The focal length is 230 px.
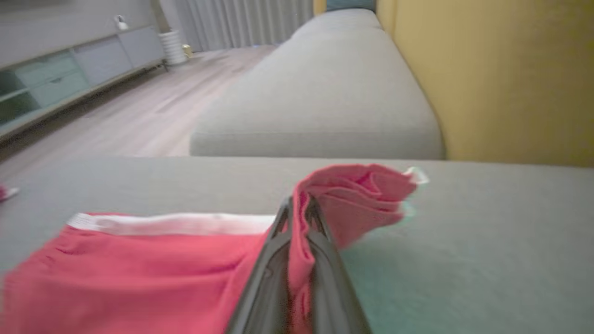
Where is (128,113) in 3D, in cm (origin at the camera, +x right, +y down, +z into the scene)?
(-127.9, -55.1, 170.5)

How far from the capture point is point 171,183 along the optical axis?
303 millimetres

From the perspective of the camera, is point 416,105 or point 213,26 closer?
point 416,105

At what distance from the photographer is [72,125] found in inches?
66.46

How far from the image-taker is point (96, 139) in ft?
4.679

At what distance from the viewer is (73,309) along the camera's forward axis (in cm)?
13.6

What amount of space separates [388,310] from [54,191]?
0.477 meters

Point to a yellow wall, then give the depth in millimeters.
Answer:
(487, 70), 332 millimeters

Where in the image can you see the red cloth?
(139, 268)

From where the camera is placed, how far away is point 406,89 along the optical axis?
0.519 metres

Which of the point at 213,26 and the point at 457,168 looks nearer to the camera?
the point at 457,168

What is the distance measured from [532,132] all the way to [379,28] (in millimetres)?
1236

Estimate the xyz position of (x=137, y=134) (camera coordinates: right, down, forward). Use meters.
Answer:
(-0.982, -0.315, 1.388)

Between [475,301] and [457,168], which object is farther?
[457,168]

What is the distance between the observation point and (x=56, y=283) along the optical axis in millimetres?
142

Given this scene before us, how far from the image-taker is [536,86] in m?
0.282

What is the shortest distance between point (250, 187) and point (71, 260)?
6.56 inches

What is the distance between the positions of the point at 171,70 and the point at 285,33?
1.572 meters

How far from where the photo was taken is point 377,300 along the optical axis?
0.155 m
